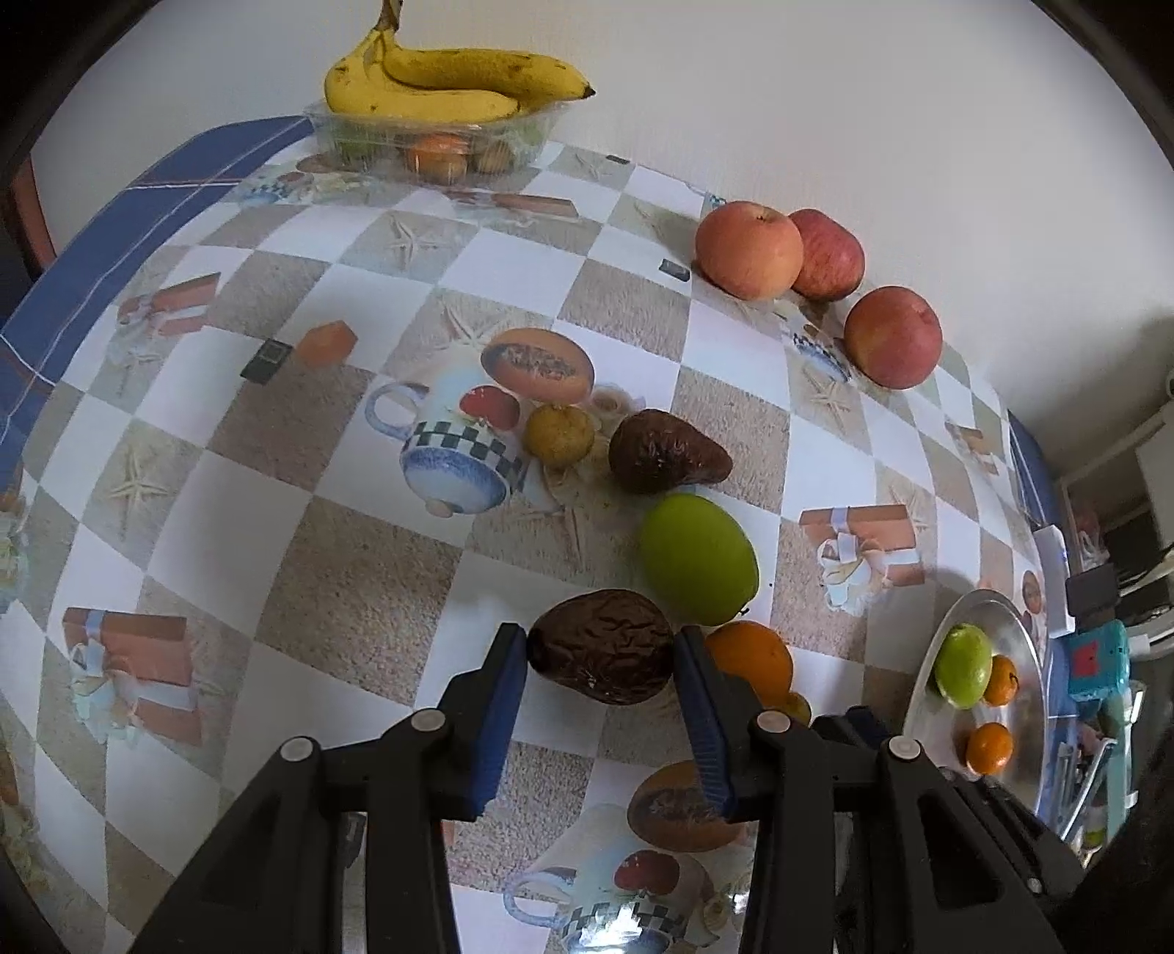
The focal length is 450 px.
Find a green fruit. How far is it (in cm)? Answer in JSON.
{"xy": [696, 557], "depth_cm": 15.0}
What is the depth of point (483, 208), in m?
0.234
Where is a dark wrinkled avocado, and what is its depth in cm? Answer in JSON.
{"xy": [602, 646], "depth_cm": 11.8}
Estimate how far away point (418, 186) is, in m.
0.232
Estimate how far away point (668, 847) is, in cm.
13.7
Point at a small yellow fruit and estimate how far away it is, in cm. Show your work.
Position in the image: (560, 434)
Endpoints: (524, 435), (594, 439)
Apparent span = √((594 − 524)² + (439 − 435)²) = 70 px
Real span ≈ 2.7 cm
Depth = focal length × real span / apparent span = 450 × 2.7 / 70 = 17.4 cm
